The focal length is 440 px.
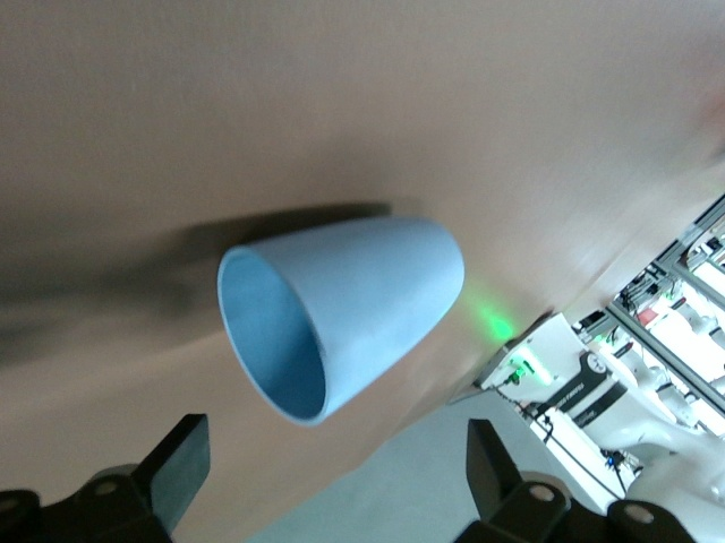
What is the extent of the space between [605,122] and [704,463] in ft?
2.34

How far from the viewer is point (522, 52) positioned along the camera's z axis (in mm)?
207

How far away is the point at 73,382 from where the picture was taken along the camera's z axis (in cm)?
18.2

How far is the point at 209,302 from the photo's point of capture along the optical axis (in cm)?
19.8

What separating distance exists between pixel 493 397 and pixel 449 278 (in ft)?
2.65

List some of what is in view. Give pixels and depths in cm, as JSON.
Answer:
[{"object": "cup", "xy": [340, 317], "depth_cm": 16.0}]

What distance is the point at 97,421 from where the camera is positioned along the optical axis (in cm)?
21.2

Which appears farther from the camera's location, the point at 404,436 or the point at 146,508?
the point at 404,436

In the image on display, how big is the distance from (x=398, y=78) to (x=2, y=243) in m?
0.14

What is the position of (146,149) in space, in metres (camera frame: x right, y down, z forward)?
(-0.065, -0.038, 0.130)

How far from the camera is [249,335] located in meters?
0.20

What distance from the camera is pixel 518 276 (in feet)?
1.66

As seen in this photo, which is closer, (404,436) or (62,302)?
(62,302)

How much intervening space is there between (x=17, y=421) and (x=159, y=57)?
0.530 ft

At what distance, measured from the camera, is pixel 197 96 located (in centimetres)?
12.8

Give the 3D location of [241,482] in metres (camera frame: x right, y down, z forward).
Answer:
(-0.120, 0.199, 0.420)

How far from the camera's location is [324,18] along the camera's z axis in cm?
13.4

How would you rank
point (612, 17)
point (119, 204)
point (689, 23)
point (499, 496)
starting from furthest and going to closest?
point (689, 23), point (612, 17), point (119, 204), point (499, 496)
